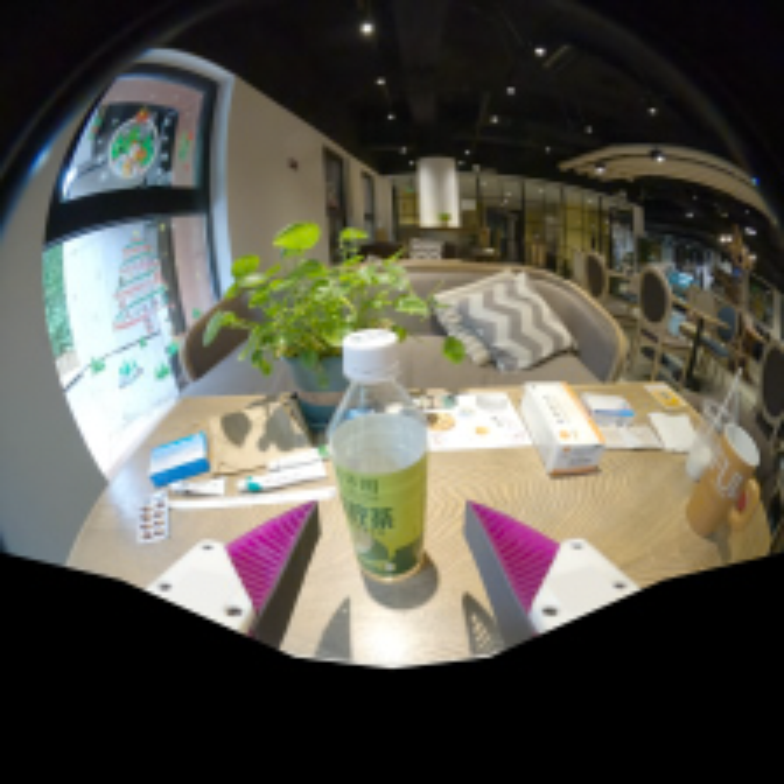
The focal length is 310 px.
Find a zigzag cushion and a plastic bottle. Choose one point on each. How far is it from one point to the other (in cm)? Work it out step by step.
Zigzag cushion: pixel (516, 323), depth ≈ 111.8 cm
Plastic bottle: pixel (376, 435), depth ≈ 16.2 cm
Offset across the image ≈ 56.8 cm
Depth offset = 111.8 - 16.2 = 95.6 cm
Straight-line distance = √(offset across the image² + depth offset²) = √(56.8² + 95.6²) = 111.2 cm
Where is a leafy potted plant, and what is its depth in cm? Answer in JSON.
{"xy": [306, 306], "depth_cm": 36.6}
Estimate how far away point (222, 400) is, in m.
0.547
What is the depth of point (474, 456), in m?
0.386
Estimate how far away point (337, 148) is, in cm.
306.8
